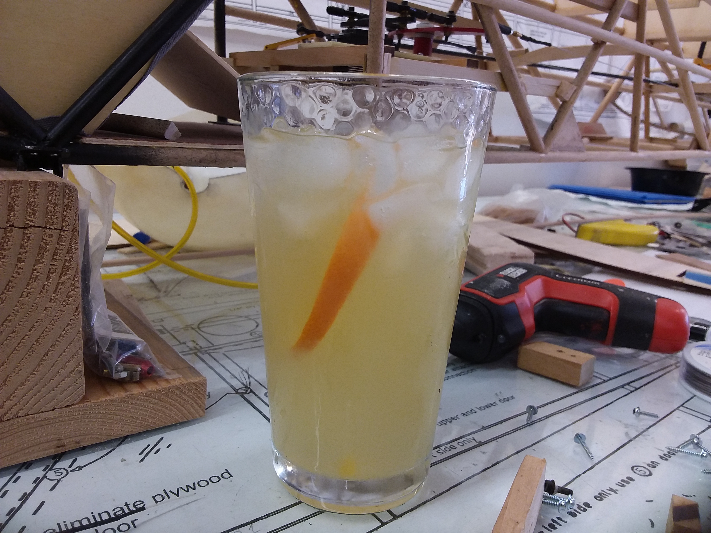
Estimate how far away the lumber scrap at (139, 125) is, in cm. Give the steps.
Opposite edges: (103, 122), (180, 133)
True size ≈ 4.6 cm
Apparent size = √((180 - 103)² + (133 - 122)²) = 78 px
Focal length ≈ 550 px
Depth = focal length · true size / apparent size = 550 · 4.6 / 78 = 32.4 cm
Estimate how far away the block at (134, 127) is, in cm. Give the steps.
Opposite edges: (103, 122), (180, 133)
True size ≈ 4.7 cm
Apparent size = √((180 - 103)² + (133 - 122)²) = 78 px
Depth = focal length · true size / apparent size = 550 · 4.7 / 78 = 33.1 cm
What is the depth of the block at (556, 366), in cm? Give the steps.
Opposite edges: (518, 352), (593, 373)
True size ≈ 4.7 cm
Apparent size = √((593 - 518)² + (373 - 352)²) = 78 px
Depth = focal length · true size / apparent size = 550 · 4.7 / 78 = 33.1 cm
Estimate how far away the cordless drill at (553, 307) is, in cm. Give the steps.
Opposite edges: (455, 320), (685, 310)
True size ≈ 15.0 cm
Apparent size = √((685 - 455)² + (320 - 310)²) = 230 px
Depth = focal length · true size / apparent size = 550 · 15.0 / 230 = 35.9 cm
